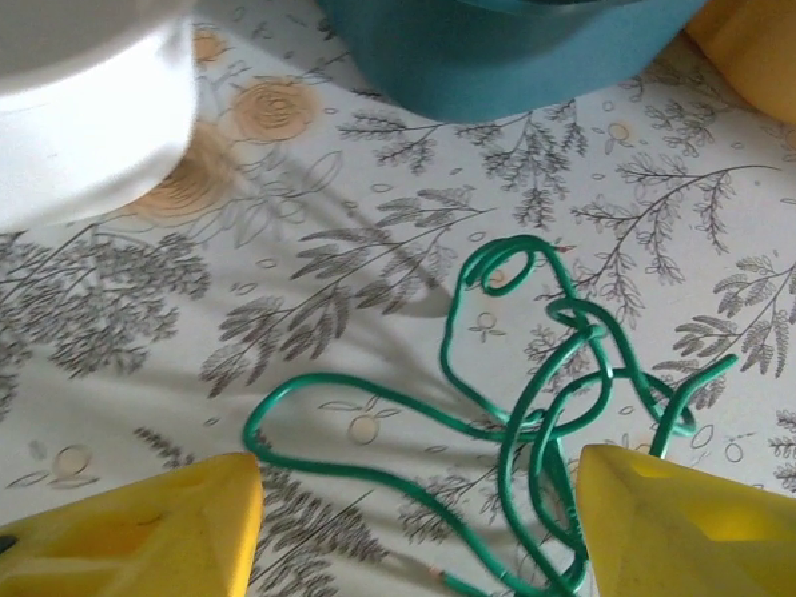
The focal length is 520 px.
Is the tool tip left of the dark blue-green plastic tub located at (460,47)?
yes
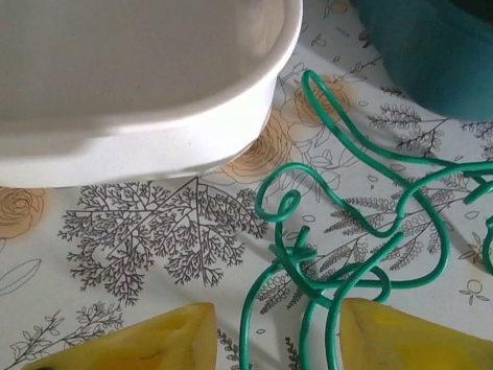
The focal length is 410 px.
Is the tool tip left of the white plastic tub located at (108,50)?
no
